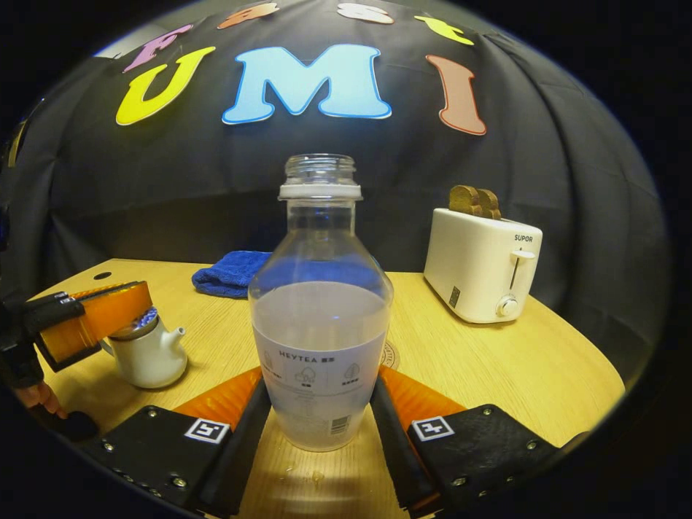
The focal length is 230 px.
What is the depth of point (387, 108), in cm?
35.1
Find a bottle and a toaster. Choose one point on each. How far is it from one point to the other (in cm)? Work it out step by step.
Bottle: at (321, 292), depth ≈ 7.5 cm
Toaster: at (483, 252), depth ≈ 23.0 cm
Offset in the image plane ≈ 20.1 cm
Depth offset = 23.0 - 7.5 = 15.5 cm
Straight-line distance = √(offset in the image plane² + depth offset²) = √(20.1² + 15.5²) = 25.4 cm
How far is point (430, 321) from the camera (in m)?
0.284
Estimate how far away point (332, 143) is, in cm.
38.7
